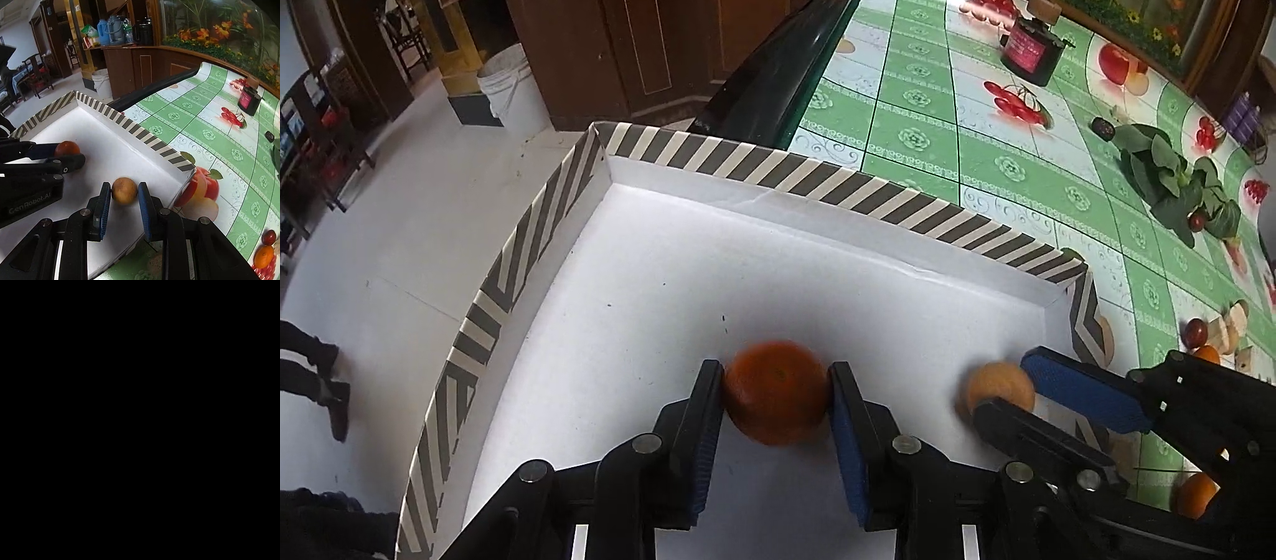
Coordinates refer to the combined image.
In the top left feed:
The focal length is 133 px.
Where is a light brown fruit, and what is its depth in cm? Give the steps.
Pixel: (124, 190)
Endpoints: (124, 177), (124, 205)
Apparent size = 205 - 177 = 28 px
Physical size ≈ 2.5 cm
Distance = focal length * physical size / apparent size = 133 * 2.5 / 28 = 11.9 cm
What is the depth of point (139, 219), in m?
0.118
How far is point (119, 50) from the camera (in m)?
1.012
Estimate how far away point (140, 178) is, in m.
0.145
